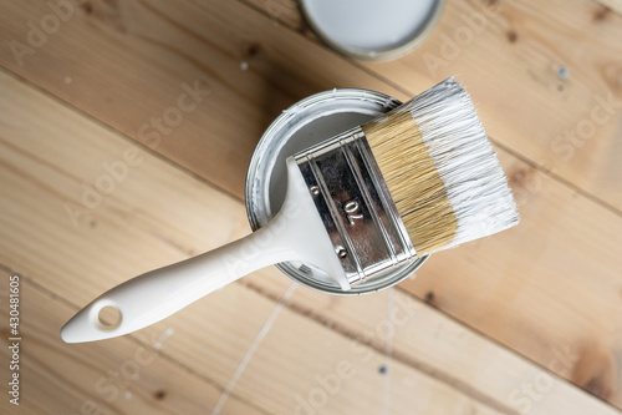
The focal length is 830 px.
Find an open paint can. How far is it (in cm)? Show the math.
Pixel: (300, 138)
Opposite edges: (310, 96), (322, 290)
Apparent size = sqrt((322 - 310)^2 + (290 - 96)^2) = 194 px
True size: about 10.7 cm
Distance = focal length * true size / apparent size = 830 * 10.7 / 194 = 45.8 cm
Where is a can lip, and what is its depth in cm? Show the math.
Pixel: (258, 201)
Opposite edges: (297, 104), (345, 293)
Apparent size = sqrt((345 - 297)^2 + (293 - 104)^2) = 195 px
True size: about 10.5 cm
Distance = focal length * true size / apparent size = 830 * 10.5 / 195 = 44.7 cm
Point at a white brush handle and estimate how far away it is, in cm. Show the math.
Pixel: (213, 271)
Opposite edges: (61, 335), (322, 226)
Apparent size = sqrt((322 - 61)^2 + (335 - 226)^2) = 283 px
True size: about 13.9 cm
Distance = focal length * true size / apparent size = 830 * 13.9 / 283 = 40.8 cm
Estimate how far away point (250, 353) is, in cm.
51.2
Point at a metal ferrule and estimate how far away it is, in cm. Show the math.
Pixel: (355, 206)
Opposite edges: (327, 141), (382, 269)
Apparent size = sqrt((382 - 327)^2 + (269 - 141)^2) = 139 px
True size: about 6.9 cm
Distance = focal length * true size / apparent size = 830 * 6.9 / 139 = 41.2 cm
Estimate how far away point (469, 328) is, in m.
0.507
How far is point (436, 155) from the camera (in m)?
0.416
